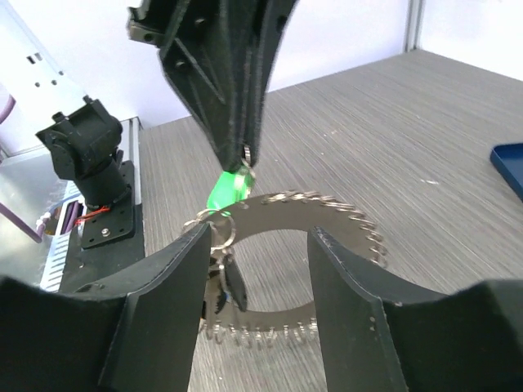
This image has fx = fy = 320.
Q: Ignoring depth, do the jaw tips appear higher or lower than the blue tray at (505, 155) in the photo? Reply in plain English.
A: In the photo, the jaw tips appear lower than the blue tray at (505, 155).
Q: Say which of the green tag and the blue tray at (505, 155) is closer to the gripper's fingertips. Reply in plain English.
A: It would be the green tag.
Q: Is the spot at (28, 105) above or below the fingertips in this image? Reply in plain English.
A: In the image, the spot at (28, 105) is above the fingertips.
